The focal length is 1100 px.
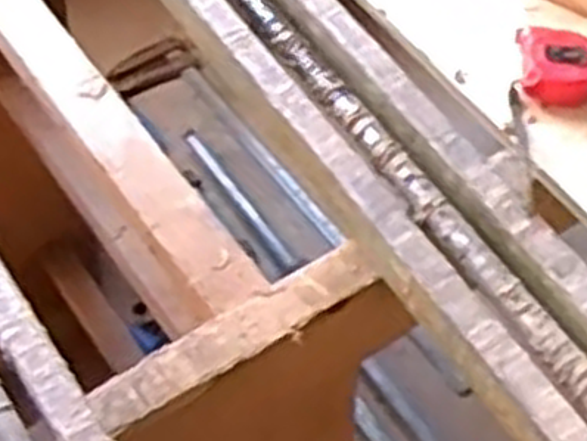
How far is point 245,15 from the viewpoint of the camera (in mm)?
883

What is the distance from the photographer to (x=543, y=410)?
0.668 metres

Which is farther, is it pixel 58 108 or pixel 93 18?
pixel 93 18

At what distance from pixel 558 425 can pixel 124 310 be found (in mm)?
1135

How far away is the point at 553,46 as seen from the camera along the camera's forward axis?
0.851 meters

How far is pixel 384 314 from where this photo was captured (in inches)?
32.69

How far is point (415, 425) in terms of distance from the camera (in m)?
1.583

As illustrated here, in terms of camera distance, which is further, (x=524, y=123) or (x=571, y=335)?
(x=524, y=123)

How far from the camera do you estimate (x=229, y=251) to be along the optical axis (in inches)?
32.10

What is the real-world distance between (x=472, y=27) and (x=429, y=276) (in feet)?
0.890

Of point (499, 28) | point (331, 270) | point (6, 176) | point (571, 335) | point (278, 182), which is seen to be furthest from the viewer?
point (278, 182)

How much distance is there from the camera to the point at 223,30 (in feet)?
2.869

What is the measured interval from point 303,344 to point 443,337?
0.111m

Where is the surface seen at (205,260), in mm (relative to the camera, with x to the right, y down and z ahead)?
(-64, 29, 813)

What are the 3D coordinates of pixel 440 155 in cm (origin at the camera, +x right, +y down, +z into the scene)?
(10.7, -4.7, 79.8)

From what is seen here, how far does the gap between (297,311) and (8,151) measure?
2.717ft

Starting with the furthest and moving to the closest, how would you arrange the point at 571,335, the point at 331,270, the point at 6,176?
the point at 6,176
the point at 331,270
the point at 571,335

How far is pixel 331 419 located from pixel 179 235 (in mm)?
207

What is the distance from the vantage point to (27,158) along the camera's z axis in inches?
59.24

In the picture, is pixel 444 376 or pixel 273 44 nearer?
pixel 273 44

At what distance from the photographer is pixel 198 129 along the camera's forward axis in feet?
6.521

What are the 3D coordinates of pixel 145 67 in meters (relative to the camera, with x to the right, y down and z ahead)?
(-0.276, -0.286, 2.061)

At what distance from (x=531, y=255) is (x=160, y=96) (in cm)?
138.0
